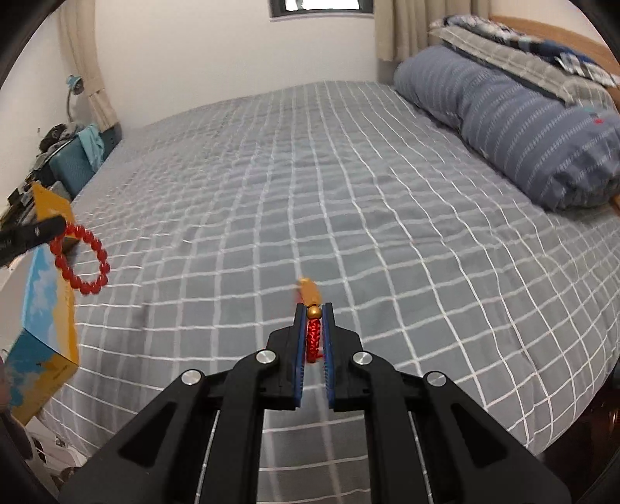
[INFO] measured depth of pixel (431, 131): 60 centimeters
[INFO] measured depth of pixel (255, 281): 26 centimeters
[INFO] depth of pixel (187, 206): 40 centimeters
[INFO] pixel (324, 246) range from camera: 29 centimeters
